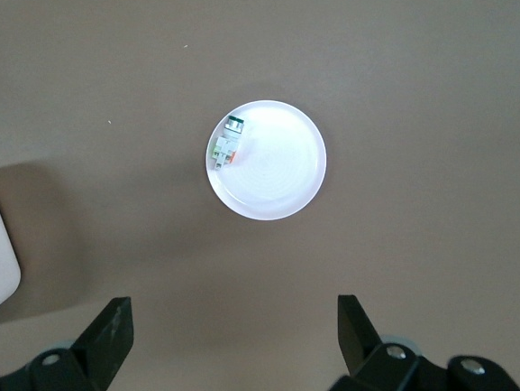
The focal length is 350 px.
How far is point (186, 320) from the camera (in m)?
0.598
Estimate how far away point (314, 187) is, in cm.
54.6
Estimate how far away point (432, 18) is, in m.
0.518
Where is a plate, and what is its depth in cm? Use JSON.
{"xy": [275, 176], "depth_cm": 55.5}
